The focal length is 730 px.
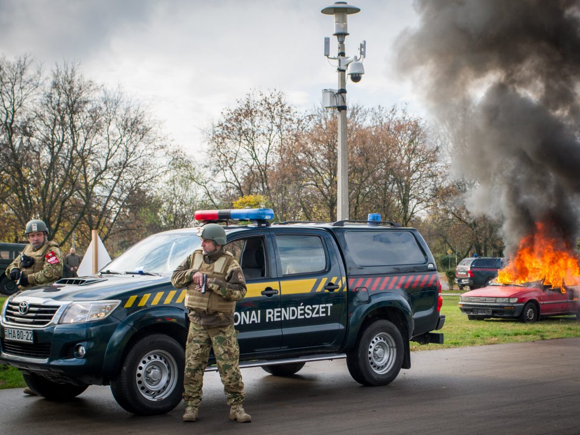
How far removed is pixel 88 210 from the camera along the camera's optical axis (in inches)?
1669

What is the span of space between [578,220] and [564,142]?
9.02 feet

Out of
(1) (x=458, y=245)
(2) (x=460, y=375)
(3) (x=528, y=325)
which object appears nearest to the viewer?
(2) (x=460, y=375)

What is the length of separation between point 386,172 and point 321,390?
31404mm

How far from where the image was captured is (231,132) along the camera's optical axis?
4295 centimetres

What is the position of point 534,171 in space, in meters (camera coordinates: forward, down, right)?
(25.42, -1.60, 8.52)

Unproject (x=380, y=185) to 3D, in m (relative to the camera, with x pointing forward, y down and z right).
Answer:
(39.79, -1.76, 4.95)

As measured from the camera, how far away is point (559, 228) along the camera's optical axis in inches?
942

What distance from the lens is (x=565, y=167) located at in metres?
25.3

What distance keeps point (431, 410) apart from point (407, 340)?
76.7 inches

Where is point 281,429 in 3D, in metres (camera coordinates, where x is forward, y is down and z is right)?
(6.76, 1.96, -0.08)

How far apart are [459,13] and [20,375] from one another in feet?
61.9

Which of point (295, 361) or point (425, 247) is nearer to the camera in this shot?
point (295, 361)

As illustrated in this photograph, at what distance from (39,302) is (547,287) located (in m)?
14.4

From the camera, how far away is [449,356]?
469 inches

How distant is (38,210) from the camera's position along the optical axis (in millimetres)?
42797

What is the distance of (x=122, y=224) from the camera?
44840 millimetres

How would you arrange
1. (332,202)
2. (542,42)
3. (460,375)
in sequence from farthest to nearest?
(332,202) → (542,42) → (460,375)

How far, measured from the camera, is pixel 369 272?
9255 mm

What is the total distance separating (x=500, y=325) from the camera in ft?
56.4

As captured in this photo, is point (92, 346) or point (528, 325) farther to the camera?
point (528, 325)

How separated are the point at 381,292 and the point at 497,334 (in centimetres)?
658

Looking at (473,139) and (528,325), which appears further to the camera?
(473,139)
